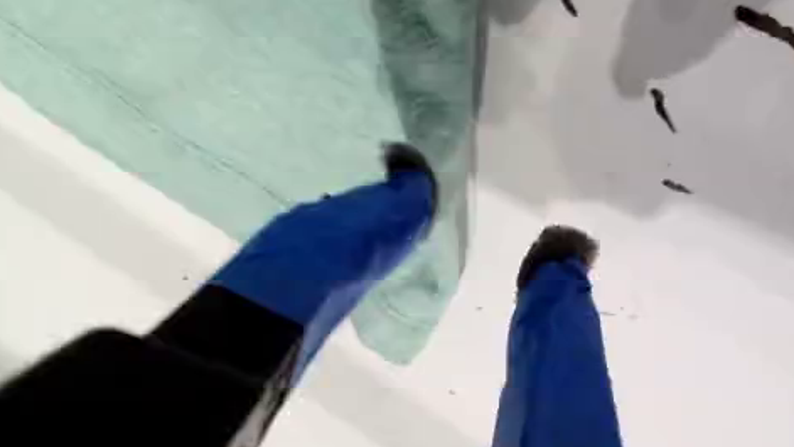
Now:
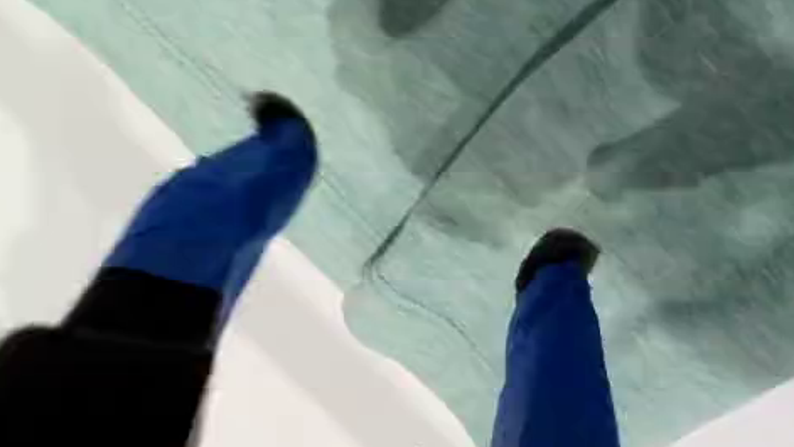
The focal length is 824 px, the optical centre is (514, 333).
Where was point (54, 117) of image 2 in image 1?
out of view
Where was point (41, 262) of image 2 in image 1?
out of view
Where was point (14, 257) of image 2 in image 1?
out of view
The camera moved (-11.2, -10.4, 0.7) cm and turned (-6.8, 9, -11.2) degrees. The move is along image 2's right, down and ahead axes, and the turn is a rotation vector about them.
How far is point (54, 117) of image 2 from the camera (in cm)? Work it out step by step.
Same point in image 1: out of view, so can't triangulate
Depth by eye ~ 25.5 cm
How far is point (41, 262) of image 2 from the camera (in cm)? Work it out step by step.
Same point in image 1: out of view, so can't triangulate
Depth by eye ~ 31.2 cm
